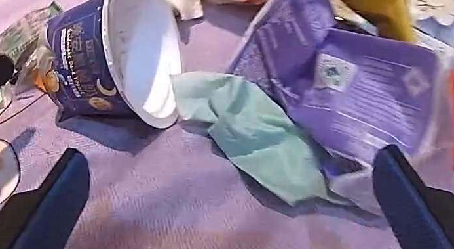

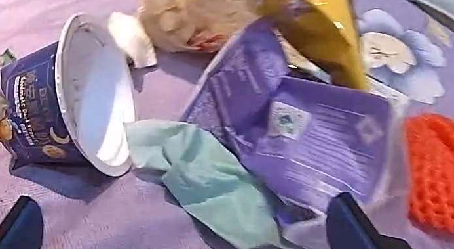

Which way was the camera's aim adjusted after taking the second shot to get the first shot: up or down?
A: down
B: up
A: down
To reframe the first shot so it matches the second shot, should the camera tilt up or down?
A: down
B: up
B: up
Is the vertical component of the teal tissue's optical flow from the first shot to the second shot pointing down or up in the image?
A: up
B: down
B: down
